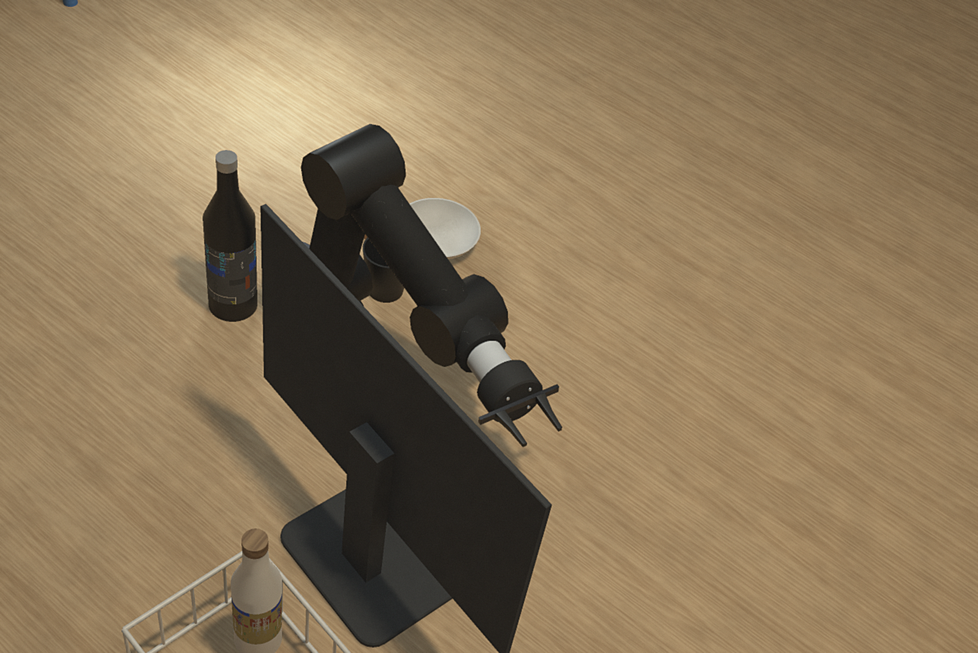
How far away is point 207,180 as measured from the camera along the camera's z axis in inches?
83.02

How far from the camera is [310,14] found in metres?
2.470

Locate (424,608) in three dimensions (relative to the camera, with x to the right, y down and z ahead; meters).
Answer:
(-0.084, 0.368, 1.600)

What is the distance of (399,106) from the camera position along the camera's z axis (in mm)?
2308

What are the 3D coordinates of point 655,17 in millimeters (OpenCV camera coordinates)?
(357, -659, 2617)

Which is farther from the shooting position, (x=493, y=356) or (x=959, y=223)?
(x=959, y=223)

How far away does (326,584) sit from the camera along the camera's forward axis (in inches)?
63.23

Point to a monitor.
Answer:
[391,466]

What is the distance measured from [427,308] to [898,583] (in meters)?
0.769

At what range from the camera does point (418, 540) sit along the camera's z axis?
148.5cm

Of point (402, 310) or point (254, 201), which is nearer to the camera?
point (402, 310)

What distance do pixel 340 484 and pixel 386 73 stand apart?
96.3 cm

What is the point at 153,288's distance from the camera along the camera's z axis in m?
1.927

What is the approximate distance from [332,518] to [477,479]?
0.446 metres

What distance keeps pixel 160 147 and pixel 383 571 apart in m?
0.932

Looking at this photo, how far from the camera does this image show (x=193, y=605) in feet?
4.972

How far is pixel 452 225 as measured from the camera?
2.097 metres

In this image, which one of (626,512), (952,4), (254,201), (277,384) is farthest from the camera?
(952,4)
